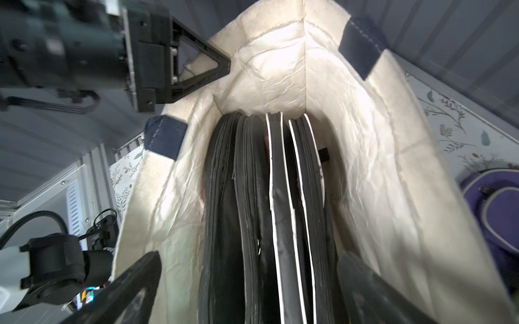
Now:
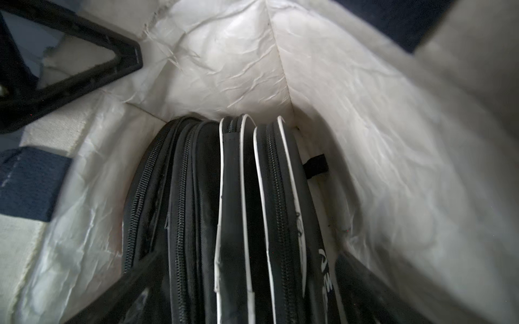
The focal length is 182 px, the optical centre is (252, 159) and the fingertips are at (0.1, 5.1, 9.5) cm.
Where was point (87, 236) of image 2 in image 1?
[188, 176]
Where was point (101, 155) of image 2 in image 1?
[199, 126]
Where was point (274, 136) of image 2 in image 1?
[306, 123]
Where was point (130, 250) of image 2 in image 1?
[211, 191]
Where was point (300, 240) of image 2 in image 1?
[321, 181]
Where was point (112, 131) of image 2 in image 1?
[205, 111]
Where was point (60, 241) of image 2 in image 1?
[177, 175]
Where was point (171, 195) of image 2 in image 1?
[235, 158]
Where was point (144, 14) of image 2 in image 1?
[237, 44]
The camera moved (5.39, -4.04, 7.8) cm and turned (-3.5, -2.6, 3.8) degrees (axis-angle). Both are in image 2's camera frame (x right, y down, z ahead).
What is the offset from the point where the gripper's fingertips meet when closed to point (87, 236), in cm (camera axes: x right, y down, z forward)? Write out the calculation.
Same point in image 1: (188, 176)
Lens distortion: small
Corrected for the turn = (188, 176) rotated by (3.5, 2.6, -3.8) degrees = (198, 169)
Shift in x = 198 - 87 = 111 px
Pixels from centre = 198 - 252 = -54 px
Depth = (focal length * move right - pixels from centre * move ahead) / shift = (182 * 5.39 - (-54) * 7.8) / 111 = (980.98 - (-421.2)) / 111 = 1402.18 / 111 = 12.6 cm
Right of the camera ≈ -11.4 cm
Down from the camera ≈ 5.0 cm
From the fingertips = (right, down, depth) - fingertips = (-11.4, 5.0, 12.6) - (0.1, 5.1, 9.5) = (-11.5, -0.1, 3.1) cm
If I closed now, would that point be between the fingertips? no
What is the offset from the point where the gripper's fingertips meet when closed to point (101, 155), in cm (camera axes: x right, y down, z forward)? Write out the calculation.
Same point in image 1: (199, 126)
Lens distortion: small
Corrected for the turn = (199, 126) rotated by (3.5, 2.6, -3.8) degrees = (205, 118)
Shift in x = 205 - 101 = 104 px
Pixels from centre = 205 - 252 = -47 px
Depth = (focal length * move right - pixels from centre * move ahead) / shift = (182 * 5.39 - (-47) * 7.8) / 104 = (980.98 - (-366.6)) / 104 = 1347.58 / 104 = 13.0 cm
Right of the camera = (x - centre x) * depth / focal length = (101 - 252) * 13.0 / 182 = -10.8 cm
Down from the camera = (y - centre y) * depth / focal length = (155 - 159) * 13.0 / 182 = -0.3 cm
From the fingertips = (right, down, depth) - fingertips = (-10.8, -0.3, 13.0) - (0.1, 5.1, 9.5) = (-10.9, -5.4, 3.5) cm
If I closed now, would that point be between the fingertips? no
